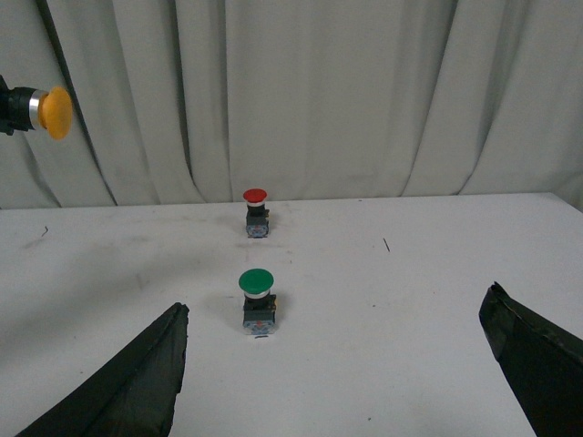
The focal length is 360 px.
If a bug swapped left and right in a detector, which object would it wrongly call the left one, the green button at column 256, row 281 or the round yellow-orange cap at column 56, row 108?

The green button

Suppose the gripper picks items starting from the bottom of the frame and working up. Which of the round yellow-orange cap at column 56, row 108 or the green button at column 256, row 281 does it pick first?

The green button

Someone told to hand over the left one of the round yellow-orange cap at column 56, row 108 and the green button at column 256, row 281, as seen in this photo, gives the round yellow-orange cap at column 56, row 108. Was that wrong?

No

